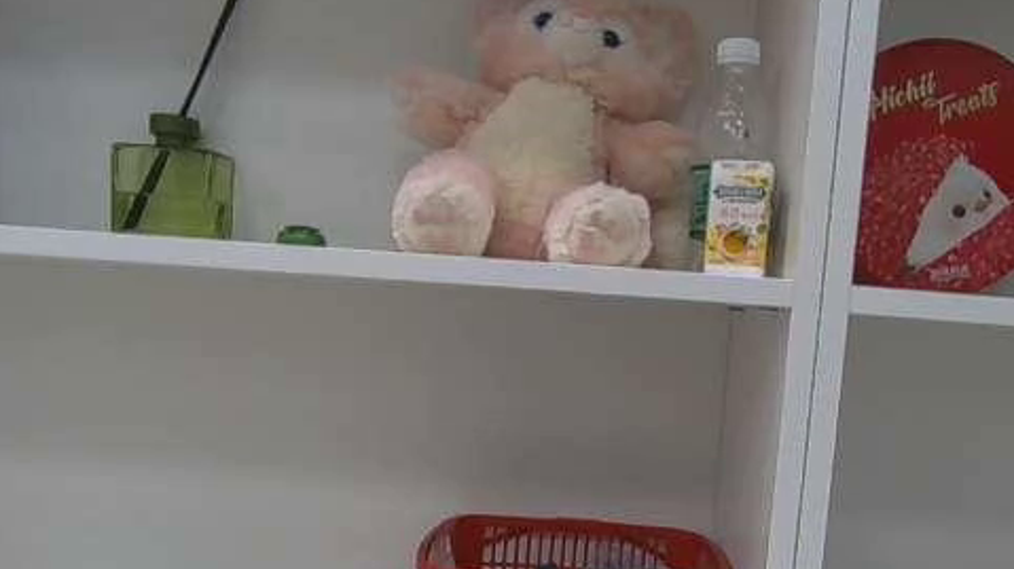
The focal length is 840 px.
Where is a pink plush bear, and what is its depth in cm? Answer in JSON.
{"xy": [559, 168], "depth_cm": 63.4}
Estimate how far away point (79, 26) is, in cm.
74.3
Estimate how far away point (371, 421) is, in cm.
78.6
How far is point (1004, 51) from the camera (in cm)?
74.0
